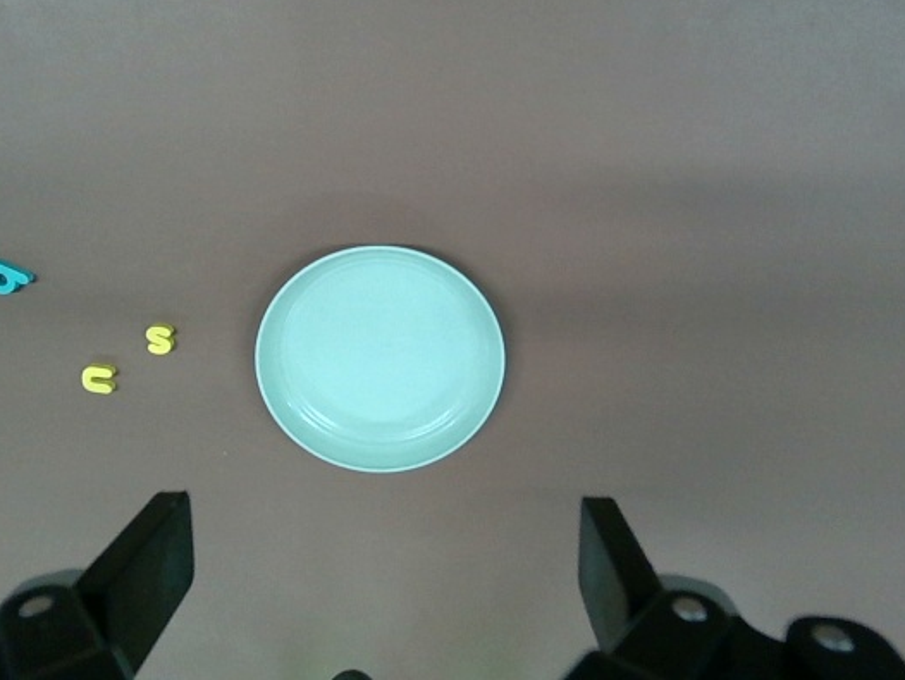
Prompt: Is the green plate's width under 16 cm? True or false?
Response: false

